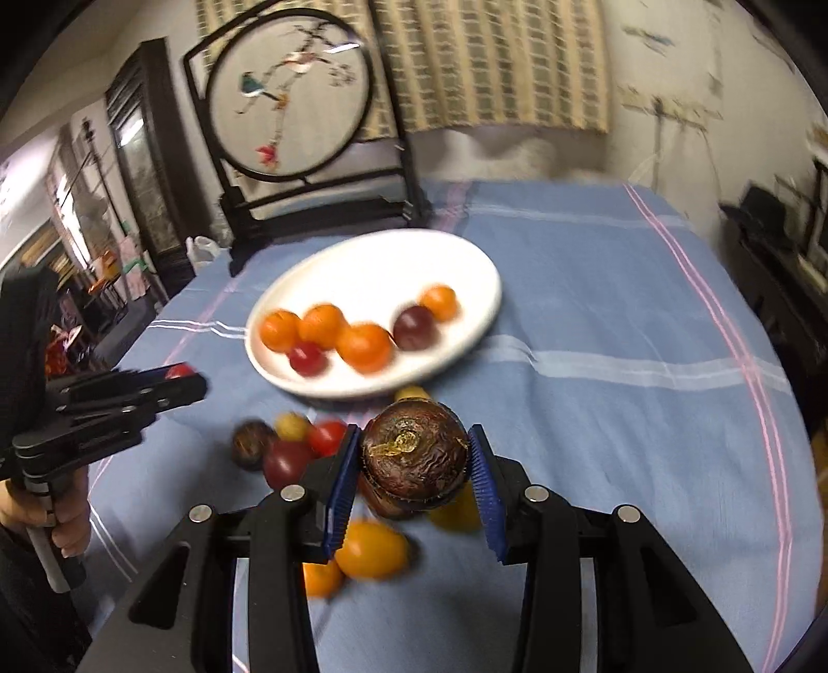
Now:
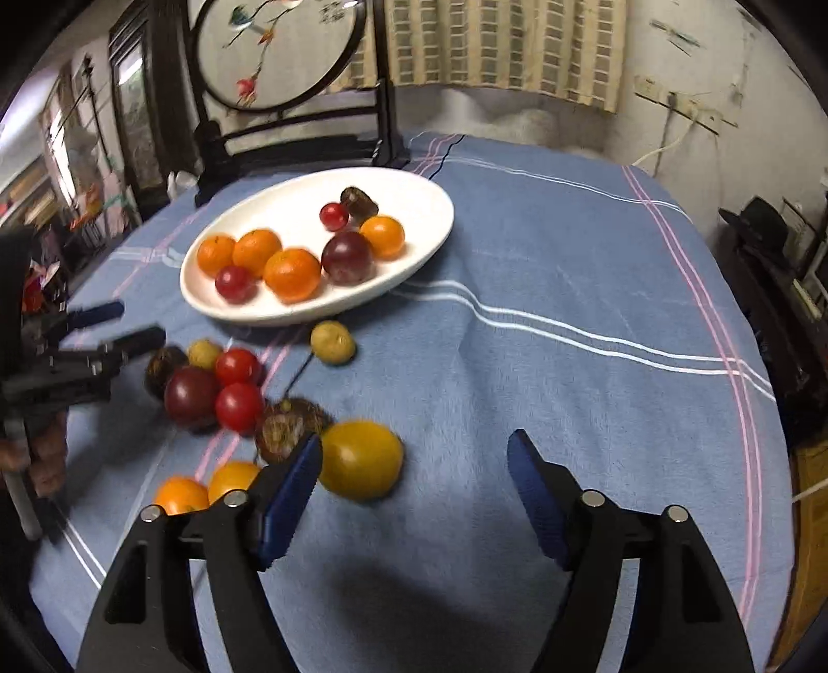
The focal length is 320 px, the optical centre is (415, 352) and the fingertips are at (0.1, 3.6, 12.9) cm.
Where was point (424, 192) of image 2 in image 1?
[466, 253]
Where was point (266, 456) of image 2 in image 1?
[379, 513]
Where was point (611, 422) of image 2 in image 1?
[654, 437]
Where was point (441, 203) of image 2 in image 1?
[482, 262]
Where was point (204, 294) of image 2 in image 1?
[277, 369]
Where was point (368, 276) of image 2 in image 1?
[434, 342]
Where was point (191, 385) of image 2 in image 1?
[291, 458]
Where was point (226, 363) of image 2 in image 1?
[323, 436]
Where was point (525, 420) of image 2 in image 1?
[588, 450]
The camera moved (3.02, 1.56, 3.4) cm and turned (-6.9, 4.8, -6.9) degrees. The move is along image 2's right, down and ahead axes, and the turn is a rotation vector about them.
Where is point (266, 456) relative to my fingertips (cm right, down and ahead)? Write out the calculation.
Match in image 1: (379, 513)
Lens distortion: too large to triangulate
Depth by eye ~ 14.2 cm
Right of the camera ~ -7.5 cm
Down from the camera ~ 5.3 cm
From the fingertips = (right, down, depth) - fingertips = (-7.5, 5.3, 14.2) - (0.1, 3.6, 12.9) = (-7.6, 1.7, 1.3) cm
Would the fingertips close on that exact spot? no
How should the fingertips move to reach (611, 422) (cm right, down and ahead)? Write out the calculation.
Match in image 1: (654, 437)
Lens distortion: too large to triangulate
Depth by eye ~ 15.9 cm
Right of the camera ~ 11.5 cm
Down from the camera ~ 4.1 cm
From the fingertips = (right, down, depth) - fingertips = (11.5, 4.1, 15.9) - (0.1, 3.6, 12.9) = (11.4, 0.5, 3.0) cm
Would the fingertips close on that exact spot? no
